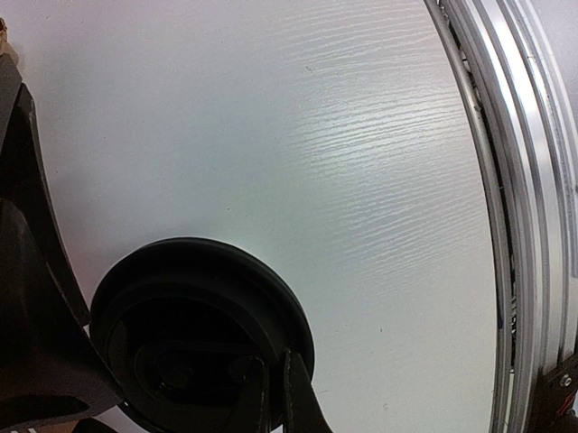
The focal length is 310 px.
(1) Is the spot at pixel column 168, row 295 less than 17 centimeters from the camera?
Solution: Yes
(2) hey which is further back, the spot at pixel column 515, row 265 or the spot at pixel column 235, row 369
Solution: The spot at pixel column 515, row 265
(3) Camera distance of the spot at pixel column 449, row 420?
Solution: 21.1 centimeters
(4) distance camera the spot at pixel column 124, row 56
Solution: 18.9 centimeters
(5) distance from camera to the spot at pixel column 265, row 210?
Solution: 19.7 centimeters
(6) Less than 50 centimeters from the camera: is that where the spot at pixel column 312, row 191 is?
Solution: Yes
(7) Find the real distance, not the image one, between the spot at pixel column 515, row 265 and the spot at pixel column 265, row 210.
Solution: 21.0 centimeters
